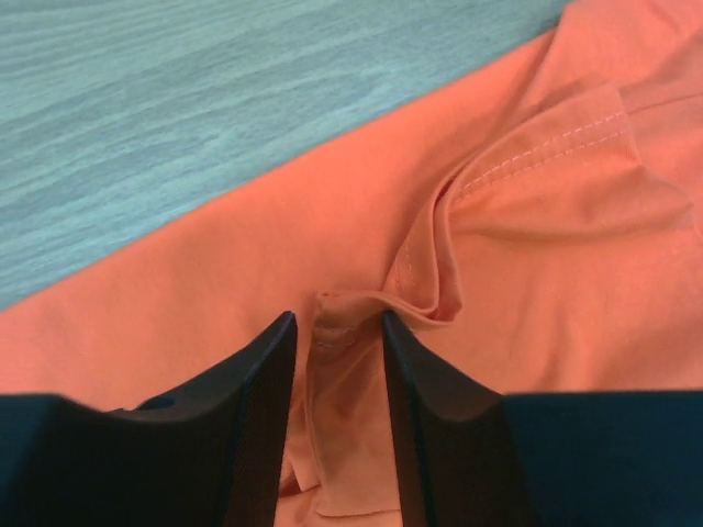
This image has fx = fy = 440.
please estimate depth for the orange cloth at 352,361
Approximately 15.9 cm
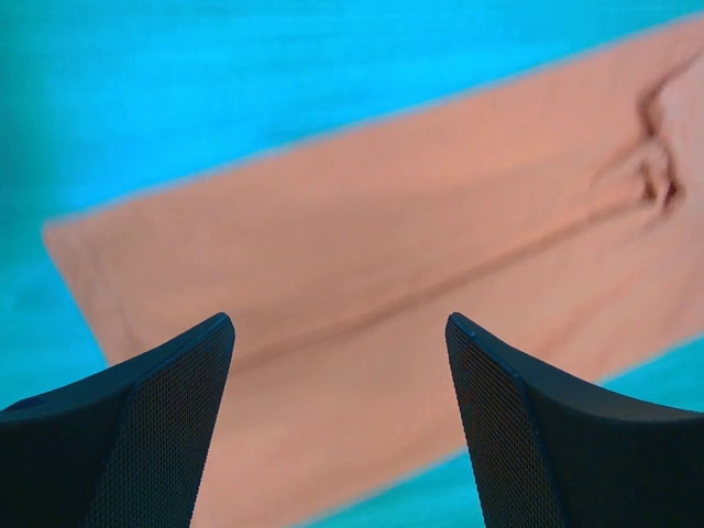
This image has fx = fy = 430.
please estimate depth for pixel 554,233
Approximately 30.3 cm
